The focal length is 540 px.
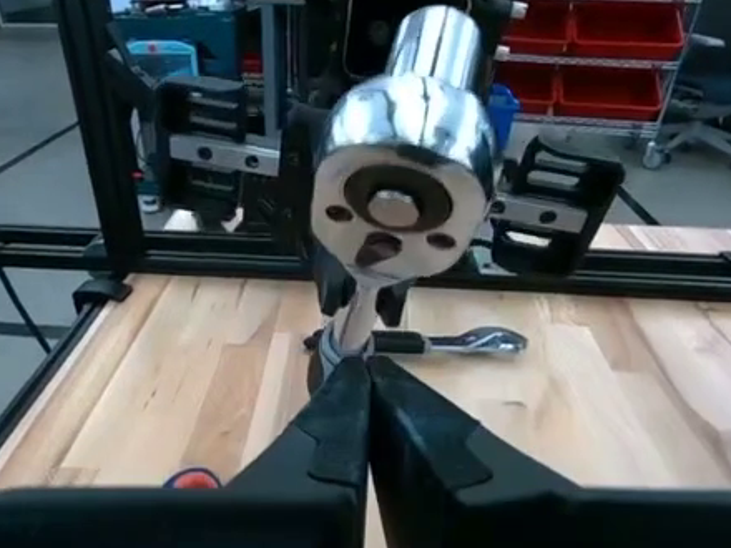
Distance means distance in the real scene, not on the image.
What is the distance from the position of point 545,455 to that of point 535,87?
3381mm

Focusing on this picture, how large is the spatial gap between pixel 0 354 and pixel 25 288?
37.3 centimetres

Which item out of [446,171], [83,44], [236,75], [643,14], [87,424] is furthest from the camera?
[643,14]

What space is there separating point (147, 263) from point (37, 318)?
58.61 inches

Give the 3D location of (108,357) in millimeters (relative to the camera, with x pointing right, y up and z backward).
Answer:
(-236, -77, -470)

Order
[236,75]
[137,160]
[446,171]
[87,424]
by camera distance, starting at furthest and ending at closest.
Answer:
1. [236,75]
2. [137,160]
3. [87,424]
4. [446,171]

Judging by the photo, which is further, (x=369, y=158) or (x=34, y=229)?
(x=34, y=229)

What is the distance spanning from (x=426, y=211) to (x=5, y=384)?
1.82 m

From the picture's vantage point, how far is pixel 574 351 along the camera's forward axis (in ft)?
1.72

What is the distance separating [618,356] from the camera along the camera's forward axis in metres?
0.52

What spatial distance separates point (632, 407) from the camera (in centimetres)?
46.3

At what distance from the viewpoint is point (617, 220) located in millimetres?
2794

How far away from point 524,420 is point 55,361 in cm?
41.1

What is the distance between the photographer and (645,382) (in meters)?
0.49

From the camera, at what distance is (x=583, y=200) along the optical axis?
0.22 metres

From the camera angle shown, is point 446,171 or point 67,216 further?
point 67,216

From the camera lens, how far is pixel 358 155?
105 millimetres

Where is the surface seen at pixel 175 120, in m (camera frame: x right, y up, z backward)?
(-0.078, 0.063, -0.214)

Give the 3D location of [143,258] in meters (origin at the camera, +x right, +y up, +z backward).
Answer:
(-0.255, 0.018, -0.595)

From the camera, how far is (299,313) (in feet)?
1.81

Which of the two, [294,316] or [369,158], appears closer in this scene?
[369,158]

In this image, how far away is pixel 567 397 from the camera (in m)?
0.47

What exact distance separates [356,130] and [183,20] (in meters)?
2.38
